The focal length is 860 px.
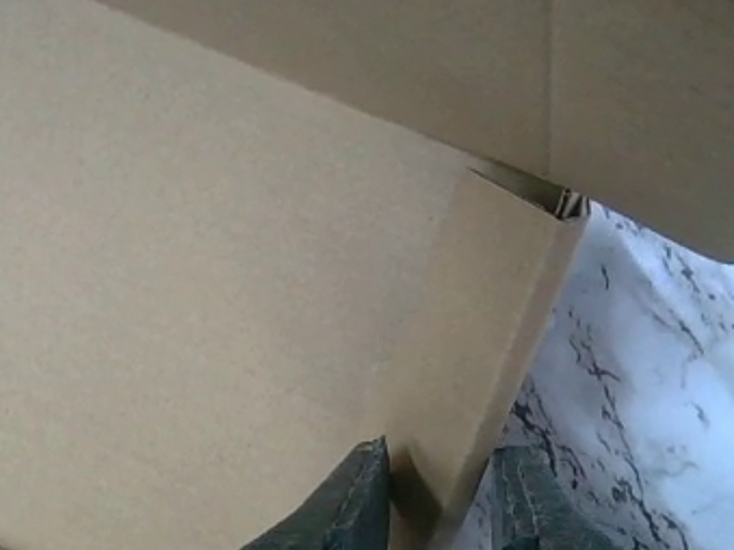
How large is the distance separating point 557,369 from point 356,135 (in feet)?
0.203

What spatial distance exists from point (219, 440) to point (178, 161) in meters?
0.059

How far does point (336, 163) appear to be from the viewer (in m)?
0.171

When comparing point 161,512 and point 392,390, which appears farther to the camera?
point 161,512

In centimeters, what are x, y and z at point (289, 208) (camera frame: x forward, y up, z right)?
(17.5, 1.3, -1.5)

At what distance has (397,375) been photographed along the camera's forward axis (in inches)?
6.63

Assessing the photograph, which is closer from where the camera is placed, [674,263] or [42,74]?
[674,263]

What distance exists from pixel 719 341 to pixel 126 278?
0.123 m

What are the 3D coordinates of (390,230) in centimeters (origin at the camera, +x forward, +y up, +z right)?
(16.9, 0.8, 0.5)

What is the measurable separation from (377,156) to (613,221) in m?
0.049

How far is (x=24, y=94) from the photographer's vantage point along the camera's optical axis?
0.189 metres

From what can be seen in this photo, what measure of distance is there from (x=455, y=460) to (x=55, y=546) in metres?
0.110

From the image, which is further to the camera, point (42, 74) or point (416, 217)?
point (42, 74)

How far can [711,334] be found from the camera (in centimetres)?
15.9

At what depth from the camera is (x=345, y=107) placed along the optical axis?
167 millimetres

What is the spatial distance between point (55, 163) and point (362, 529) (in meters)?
0.116

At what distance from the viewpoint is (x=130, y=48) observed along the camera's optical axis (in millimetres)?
180

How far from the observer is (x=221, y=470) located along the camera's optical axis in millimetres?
188

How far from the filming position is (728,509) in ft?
0.509

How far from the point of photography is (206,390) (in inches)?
7.35

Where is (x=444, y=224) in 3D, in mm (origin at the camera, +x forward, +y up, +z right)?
(163, 9, 15)
